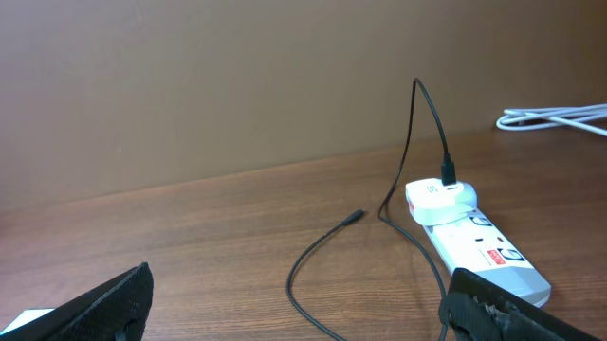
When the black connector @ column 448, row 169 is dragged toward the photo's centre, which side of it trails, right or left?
right
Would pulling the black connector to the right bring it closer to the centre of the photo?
no
